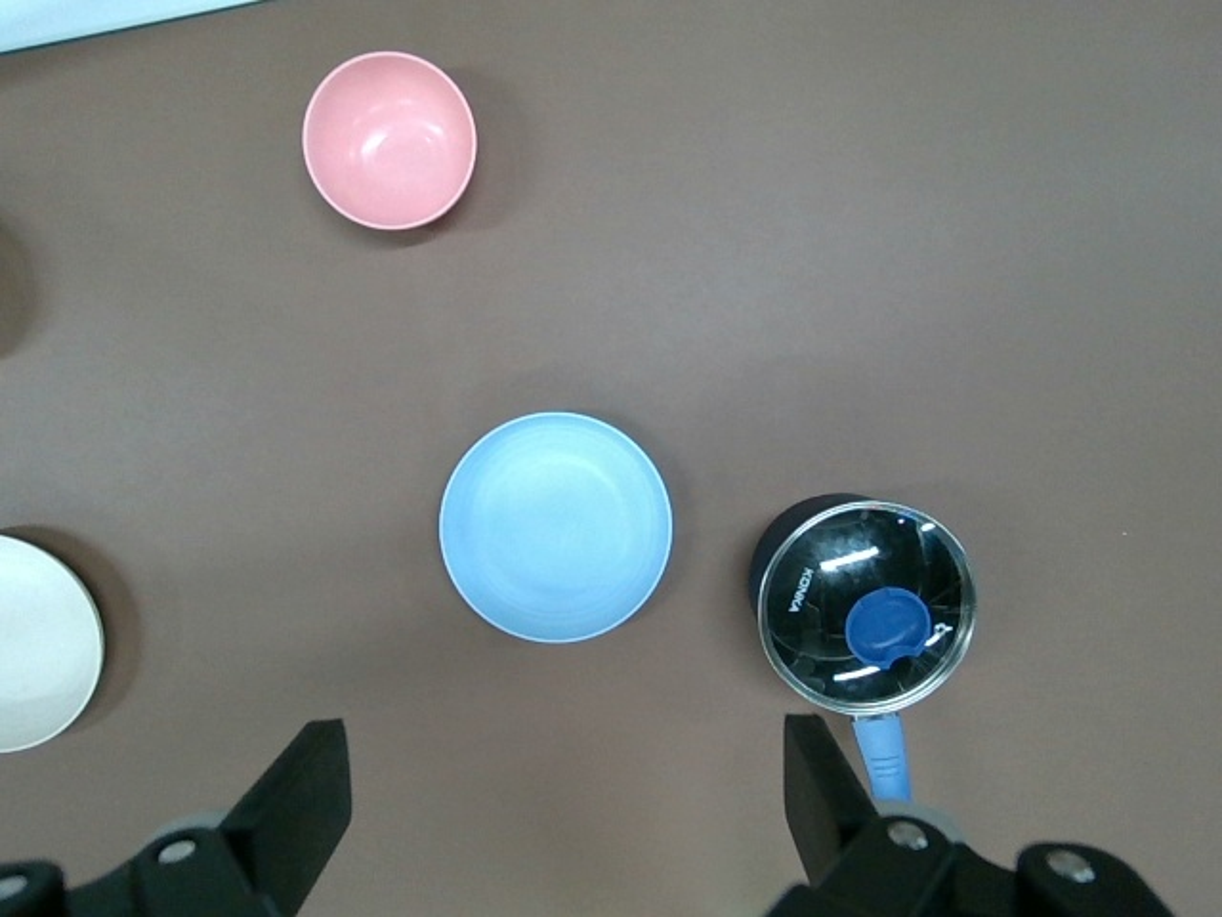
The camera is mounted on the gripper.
I'm trying to figure out which is smaller in real life, the blue plate seen at x=554, y=505 or the pink plate seen at x=388, y=134. Which is it?
A. the pink plate B. the blue plate
A.
The blue plate seen at x=554, y=505 won't move. To reach it, does the pink plate seen at x=388, y=134 go up or down in the image?
A. up B. down
B.
To be horizontally centred in the wrist-camera photo, does the pink plate seen at x=388, y=134 need to move right or left?
A. right B. left
A.
